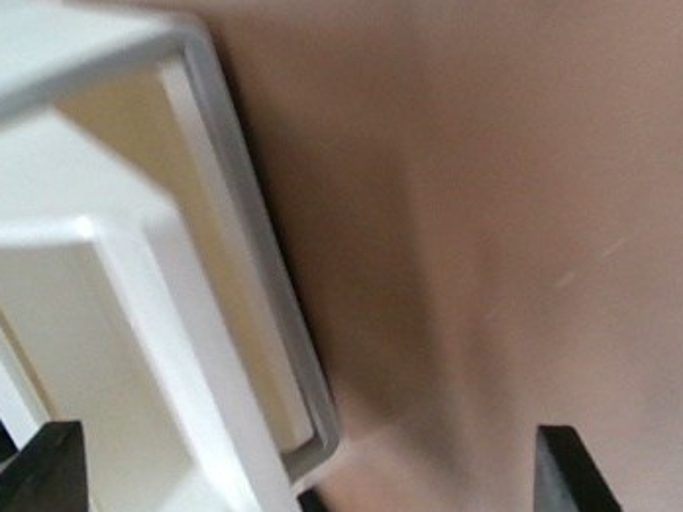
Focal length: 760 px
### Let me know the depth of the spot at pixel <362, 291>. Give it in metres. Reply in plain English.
In this image, the depth of the spot at pixel <362, 291> is roughly 0.355 metres.

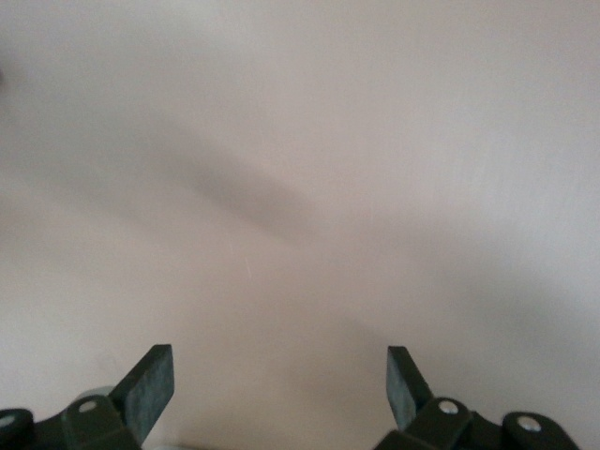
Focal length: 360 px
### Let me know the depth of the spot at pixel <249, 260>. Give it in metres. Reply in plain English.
In this image, the depth of the spot at pixel <249, 260> is roughly 0.300 metres.

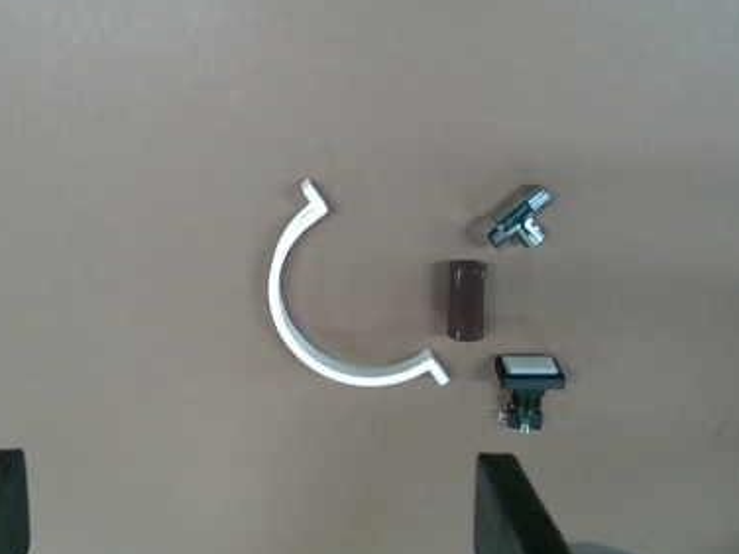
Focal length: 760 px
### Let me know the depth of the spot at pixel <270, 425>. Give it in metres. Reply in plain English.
In this image, the depth of the spot at pixel <270, 425> is roughly 0.667 metres.

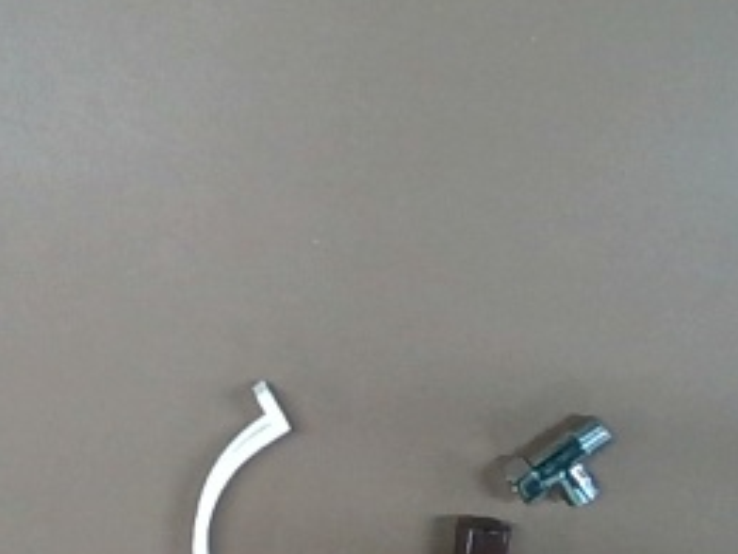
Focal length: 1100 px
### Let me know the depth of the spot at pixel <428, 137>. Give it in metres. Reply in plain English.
In this image, the depth of the spot at pixel <428, 137> is roughly 0.613 metres.

